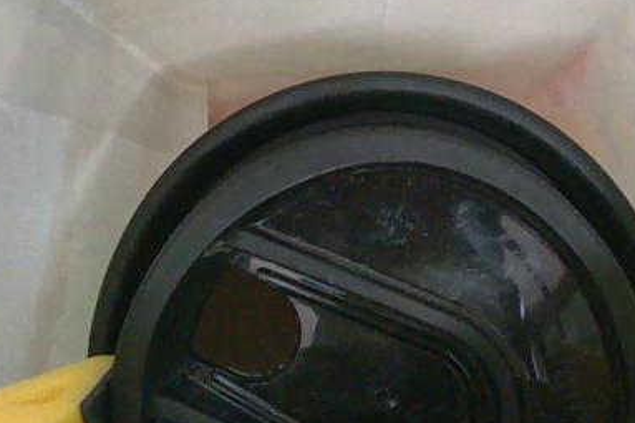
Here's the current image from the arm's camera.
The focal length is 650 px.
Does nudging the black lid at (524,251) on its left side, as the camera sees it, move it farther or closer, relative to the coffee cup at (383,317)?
farther

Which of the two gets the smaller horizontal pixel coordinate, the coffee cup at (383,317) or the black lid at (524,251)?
the coffee cup

